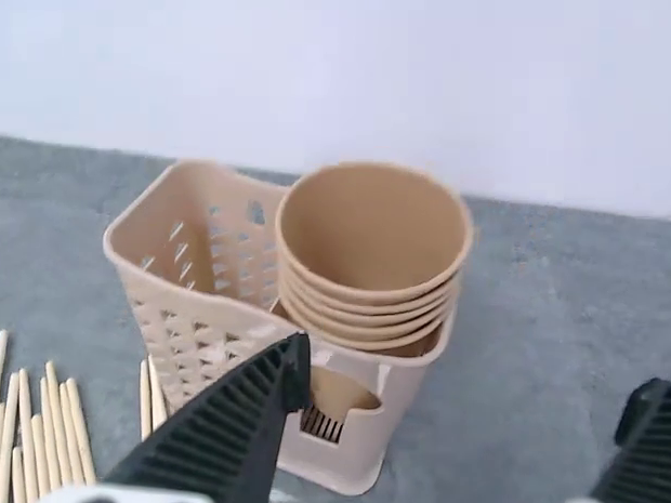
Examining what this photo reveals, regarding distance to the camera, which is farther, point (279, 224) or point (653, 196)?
point (653, 196)

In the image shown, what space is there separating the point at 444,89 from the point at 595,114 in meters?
0.14

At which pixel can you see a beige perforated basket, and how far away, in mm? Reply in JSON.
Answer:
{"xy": [188, 306], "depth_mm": 203}

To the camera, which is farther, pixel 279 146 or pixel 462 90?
pixel 279 146

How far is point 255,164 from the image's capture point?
19.62 inches

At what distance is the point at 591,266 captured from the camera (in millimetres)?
447

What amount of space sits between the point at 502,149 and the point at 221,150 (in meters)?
0.28

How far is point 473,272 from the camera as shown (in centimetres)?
42.7

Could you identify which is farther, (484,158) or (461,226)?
(484,158)

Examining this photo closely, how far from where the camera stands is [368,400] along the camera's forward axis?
0.22 metres

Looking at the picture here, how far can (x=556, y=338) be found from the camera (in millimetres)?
388

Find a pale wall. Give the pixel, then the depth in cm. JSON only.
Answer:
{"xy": [339, 68], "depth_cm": 41.7}

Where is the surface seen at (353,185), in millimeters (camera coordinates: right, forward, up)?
(8, 211, 29)

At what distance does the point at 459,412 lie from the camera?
33.7 centimetres

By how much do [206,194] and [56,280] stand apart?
0.636ft

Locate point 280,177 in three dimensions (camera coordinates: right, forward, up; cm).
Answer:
(-5.4, 48.5, 7.3)

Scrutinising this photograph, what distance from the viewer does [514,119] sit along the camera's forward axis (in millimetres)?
440

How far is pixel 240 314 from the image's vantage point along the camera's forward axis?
0.631 feet

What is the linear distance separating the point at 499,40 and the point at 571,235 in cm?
20.1
